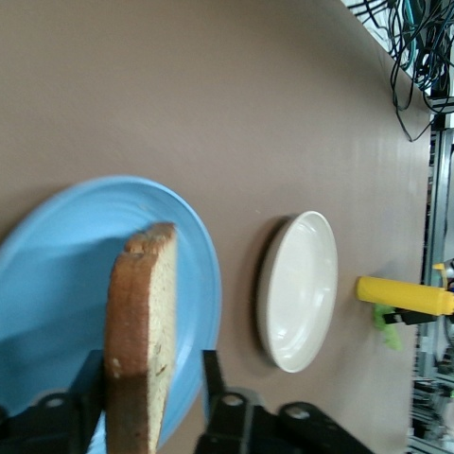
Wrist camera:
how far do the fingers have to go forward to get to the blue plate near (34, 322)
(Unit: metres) 0.045m
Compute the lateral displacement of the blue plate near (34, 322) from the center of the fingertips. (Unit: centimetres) left: 7.1cm
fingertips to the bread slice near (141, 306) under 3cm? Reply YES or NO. NO
